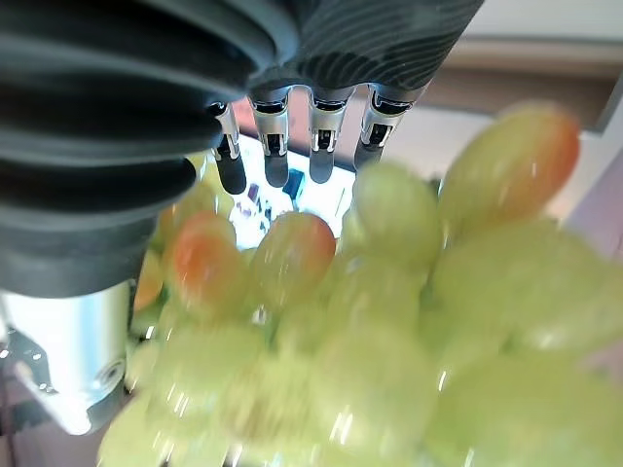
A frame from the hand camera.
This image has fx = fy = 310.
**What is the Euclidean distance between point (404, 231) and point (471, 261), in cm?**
approximately 1.6 cm

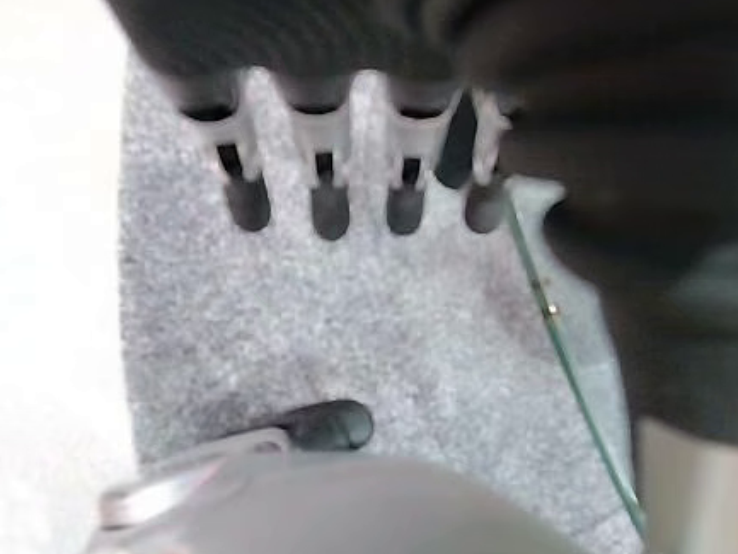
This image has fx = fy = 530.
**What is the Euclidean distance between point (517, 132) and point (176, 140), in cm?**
approximately 68.6 cm

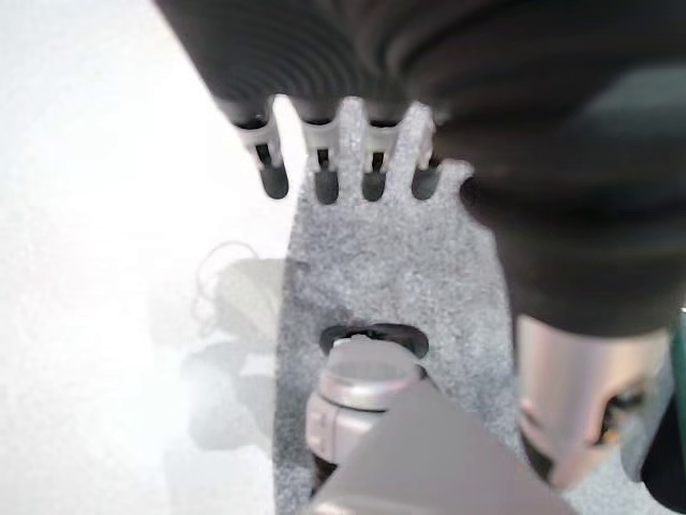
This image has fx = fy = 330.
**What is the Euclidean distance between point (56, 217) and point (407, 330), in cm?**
approximately 62.9 cm

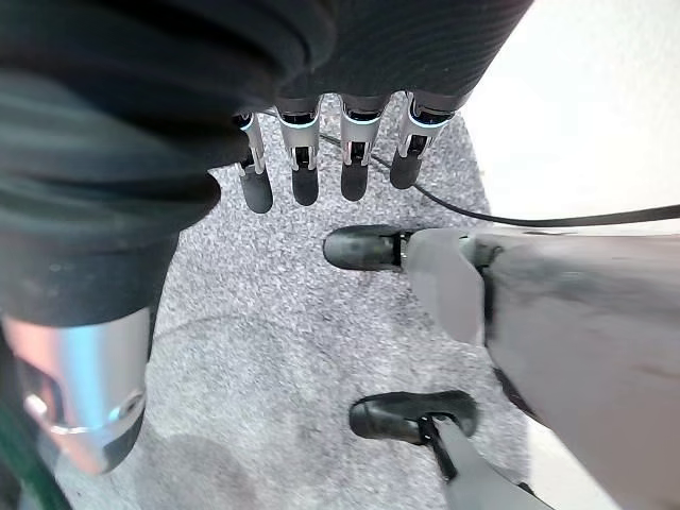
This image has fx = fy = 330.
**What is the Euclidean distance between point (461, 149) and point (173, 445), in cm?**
approximately 68.5 cm

